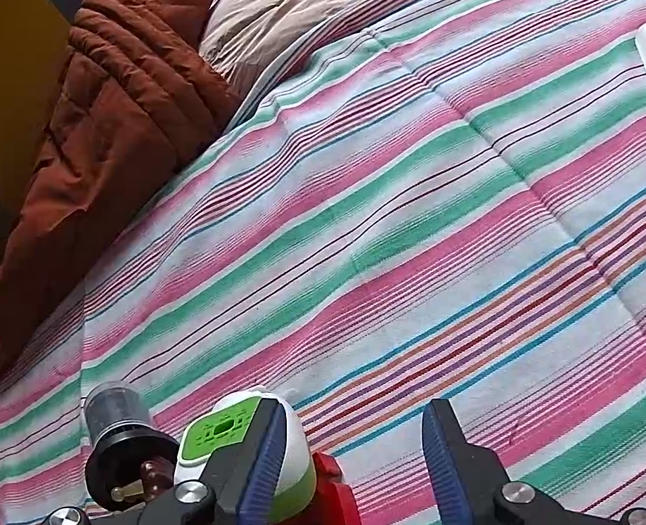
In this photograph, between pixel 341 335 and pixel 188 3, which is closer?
pixel 341 335

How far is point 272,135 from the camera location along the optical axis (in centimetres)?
32.4

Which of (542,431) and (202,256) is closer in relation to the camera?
(542,431)

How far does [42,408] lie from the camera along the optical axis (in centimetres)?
30.4

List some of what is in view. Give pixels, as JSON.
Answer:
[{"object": "green-and-white gadget", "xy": [229, 436]}]

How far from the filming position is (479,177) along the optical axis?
0.220 metres

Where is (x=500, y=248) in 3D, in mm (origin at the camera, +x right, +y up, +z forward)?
(84, 7, 192)

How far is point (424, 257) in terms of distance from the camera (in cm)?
21.1

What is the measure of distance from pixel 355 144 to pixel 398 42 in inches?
4.61

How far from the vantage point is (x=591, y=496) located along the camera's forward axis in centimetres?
12.0

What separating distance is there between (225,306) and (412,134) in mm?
156

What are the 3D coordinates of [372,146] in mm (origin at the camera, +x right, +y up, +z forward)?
(31, 75, 270)

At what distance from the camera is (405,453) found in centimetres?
16.6

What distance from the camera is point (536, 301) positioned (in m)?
0.172

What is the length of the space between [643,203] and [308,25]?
1.127ft

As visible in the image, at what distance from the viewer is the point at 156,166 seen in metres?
0.356

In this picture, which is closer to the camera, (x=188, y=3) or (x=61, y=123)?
(x=61, y=123)

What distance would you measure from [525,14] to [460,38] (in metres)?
0.060
